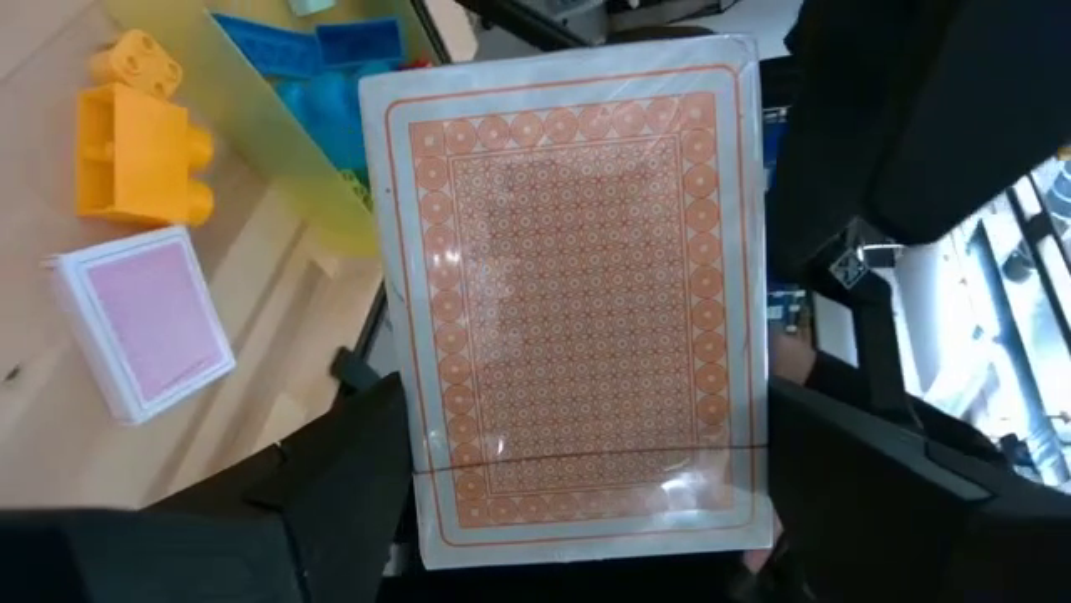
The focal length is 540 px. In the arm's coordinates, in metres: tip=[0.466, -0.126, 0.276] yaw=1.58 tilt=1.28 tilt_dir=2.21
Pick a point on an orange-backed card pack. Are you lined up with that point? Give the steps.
Orange-backed card pack: at (578, 285)
Spot straight below the gripper: left of the image
Offset right in the image ≈ -0.021 m, ignoring height (the point only appears right of the landing spot because of the viewpoint)
Offset up in the image ≈ 0.018 m
Image right, in the arm's axes = (cos(yaw), sin(yaw)) = (cos(1.58), sin(1.58)) = (-0.009, 1.000)
Image up, in the arm's axes = (-sin(yaw), cos(yaw)) = (-1.000, -0.009)
Move = offset right * image right + offset up * image up = -0.021 * (-0.009, 1.000) + 0.018 * (-1.000, -0.009) = (-0.018, -0.021) m
New position = tip + move = (0.466, -0.126) + (-0.018, -0.021) = (0.448, -0.147) m
Distance to move = sqrt((-0.018)^2 + (-0.021)^2) = 0.028 m
Lined up (within 0.02 m)? 0.028 >= 0.02, so no
